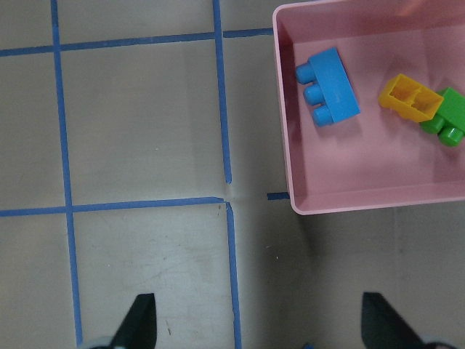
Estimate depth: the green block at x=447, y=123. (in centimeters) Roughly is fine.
Roughly 45 centimeters
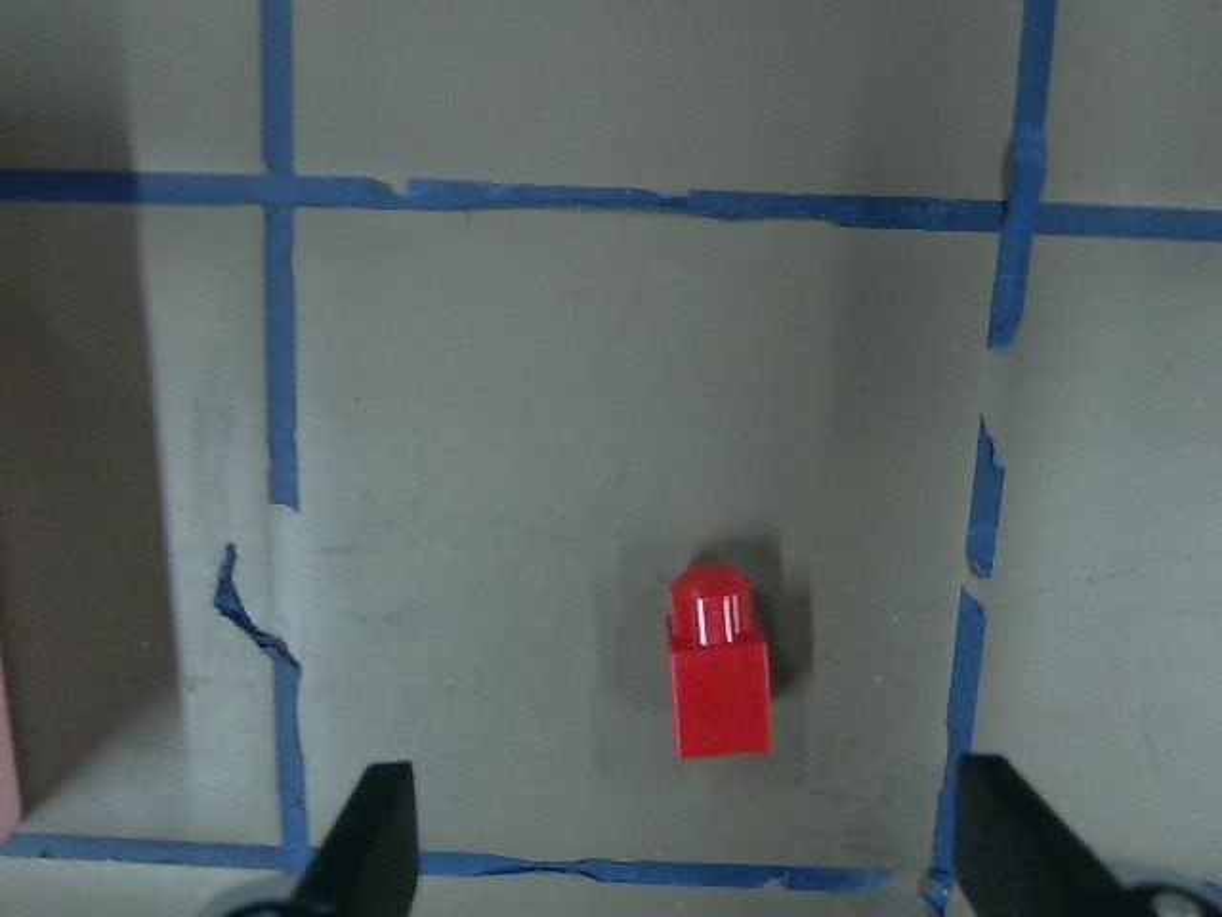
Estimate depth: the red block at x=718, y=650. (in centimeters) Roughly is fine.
Roughly 28 centimeters
